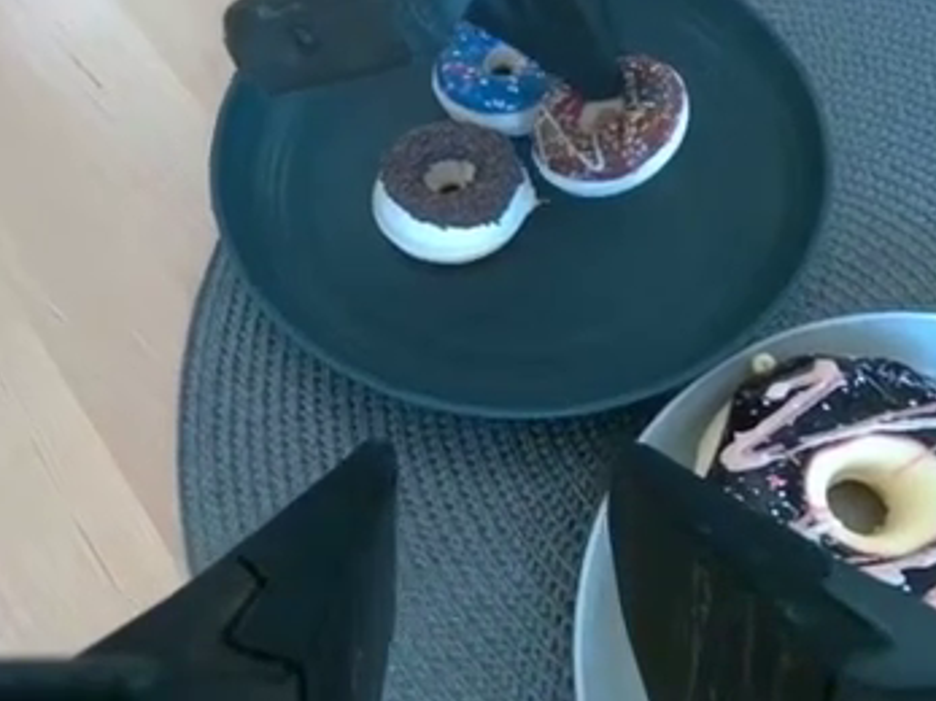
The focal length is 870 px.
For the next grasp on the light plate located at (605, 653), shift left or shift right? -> right
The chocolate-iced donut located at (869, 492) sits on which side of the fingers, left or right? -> right
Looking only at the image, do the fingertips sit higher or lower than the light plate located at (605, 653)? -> higher
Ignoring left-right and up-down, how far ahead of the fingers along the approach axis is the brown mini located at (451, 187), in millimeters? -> 185
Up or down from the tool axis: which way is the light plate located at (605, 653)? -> down
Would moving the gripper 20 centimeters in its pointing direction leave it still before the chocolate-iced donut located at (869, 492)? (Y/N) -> N
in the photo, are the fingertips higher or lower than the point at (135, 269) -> lower
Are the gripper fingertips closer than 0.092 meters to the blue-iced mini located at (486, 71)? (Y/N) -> N
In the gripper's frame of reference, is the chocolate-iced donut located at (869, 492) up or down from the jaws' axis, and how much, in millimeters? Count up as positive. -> -60
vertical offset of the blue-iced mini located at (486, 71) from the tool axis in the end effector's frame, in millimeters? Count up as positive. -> 41
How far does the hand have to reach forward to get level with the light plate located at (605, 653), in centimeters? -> 7.9
